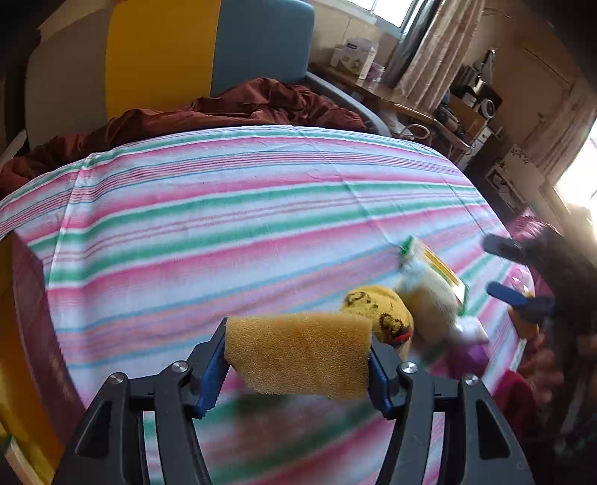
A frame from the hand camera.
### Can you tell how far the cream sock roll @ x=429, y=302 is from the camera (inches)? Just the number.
6.7

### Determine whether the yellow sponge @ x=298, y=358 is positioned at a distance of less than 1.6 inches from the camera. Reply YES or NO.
NO.

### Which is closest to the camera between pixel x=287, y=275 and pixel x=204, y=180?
pixel x=287, y=275

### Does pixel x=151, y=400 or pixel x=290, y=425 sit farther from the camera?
pixel x=290, y=425

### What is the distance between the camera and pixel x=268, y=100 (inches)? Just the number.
16.6

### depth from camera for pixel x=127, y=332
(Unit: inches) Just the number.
5.0

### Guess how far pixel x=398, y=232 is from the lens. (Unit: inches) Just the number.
10.5

